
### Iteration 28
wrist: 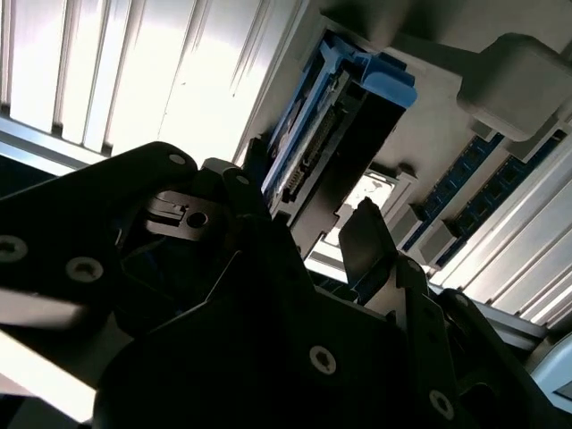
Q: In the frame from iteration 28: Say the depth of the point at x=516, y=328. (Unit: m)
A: About 0.389 m
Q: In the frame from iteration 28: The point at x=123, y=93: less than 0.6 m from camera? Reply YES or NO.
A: YES

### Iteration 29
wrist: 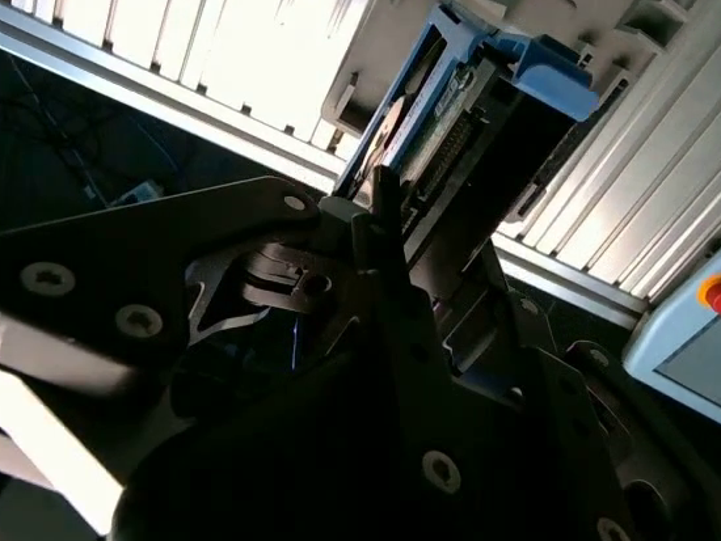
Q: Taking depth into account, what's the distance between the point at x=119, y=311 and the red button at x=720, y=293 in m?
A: About 0.527 m
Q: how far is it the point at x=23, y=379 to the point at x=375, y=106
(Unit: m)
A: About 0.393 m
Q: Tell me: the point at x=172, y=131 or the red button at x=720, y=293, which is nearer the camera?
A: The red button at x=720, y=293

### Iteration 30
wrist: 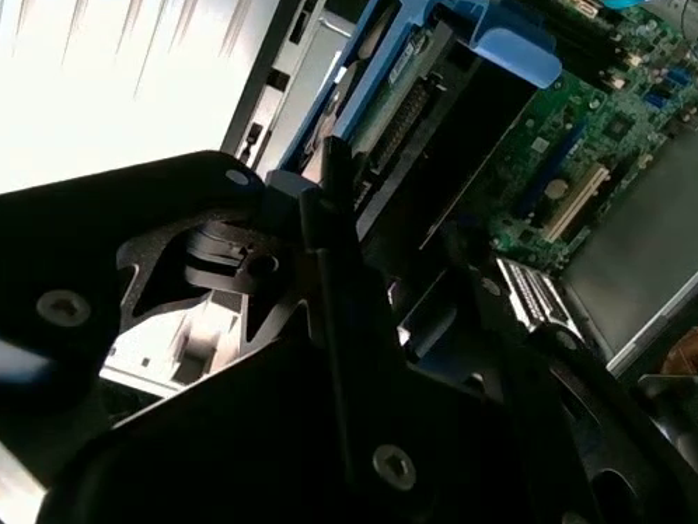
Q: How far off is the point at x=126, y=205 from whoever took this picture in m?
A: About 0.088 m

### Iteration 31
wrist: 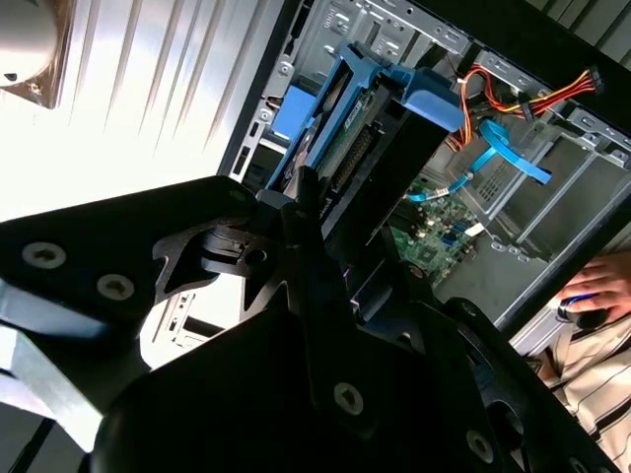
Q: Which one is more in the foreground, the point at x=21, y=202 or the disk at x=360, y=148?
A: The disk at x=360, y=148
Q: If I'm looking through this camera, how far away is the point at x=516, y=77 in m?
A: About 0.296 m
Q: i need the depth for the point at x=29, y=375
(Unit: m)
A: About 0.068 m
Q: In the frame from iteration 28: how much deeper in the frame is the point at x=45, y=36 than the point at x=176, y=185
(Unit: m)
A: About 0.145 m
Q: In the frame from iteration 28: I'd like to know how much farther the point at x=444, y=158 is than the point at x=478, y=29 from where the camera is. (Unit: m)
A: About 0.046 m
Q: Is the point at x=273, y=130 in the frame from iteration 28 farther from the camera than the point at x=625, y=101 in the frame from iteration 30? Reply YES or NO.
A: NO
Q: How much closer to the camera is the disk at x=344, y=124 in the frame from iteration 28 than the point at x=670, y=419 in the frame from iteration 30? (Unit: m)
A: 0.546 m
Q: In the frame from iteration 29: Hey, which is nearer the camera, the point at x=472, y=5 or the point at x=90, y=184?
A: The point at x=472, y=5
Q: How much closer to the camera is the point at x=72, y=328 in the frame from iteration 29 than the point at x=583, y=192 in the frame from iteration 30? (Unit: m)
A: 0.441 m
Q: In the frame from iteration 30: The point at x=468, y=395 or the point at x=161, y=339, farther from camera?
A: The point at x=161, y=339
